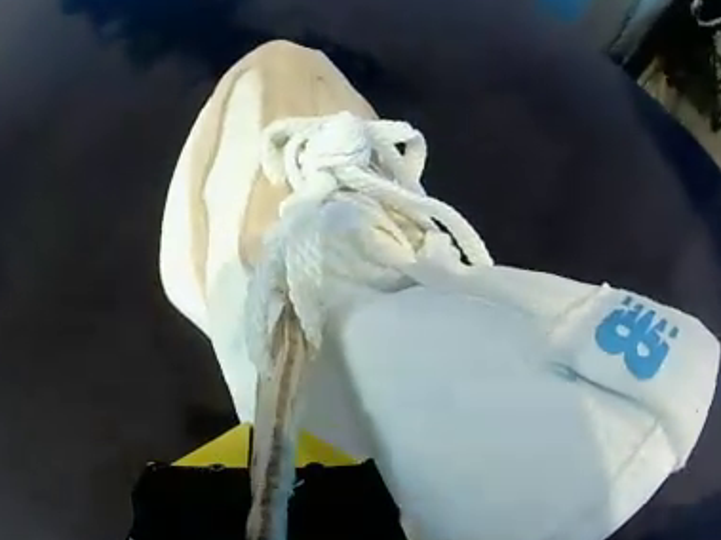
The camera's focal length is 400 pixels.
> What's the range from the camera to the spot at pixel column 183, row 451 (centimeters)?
about 20.2 cm
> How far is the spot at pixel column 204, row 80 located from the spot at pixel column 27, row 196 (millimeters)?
about 174 mm
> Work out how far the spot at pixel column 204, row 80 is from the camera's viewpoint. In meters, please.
about 0.267 m
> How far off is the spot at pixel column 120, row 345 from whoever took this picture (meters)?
about 0.215 m
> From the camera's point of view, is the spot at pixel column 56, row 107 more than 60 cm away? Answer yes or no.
no
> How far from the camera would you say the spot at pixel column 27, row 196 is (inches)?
about 9.3 in
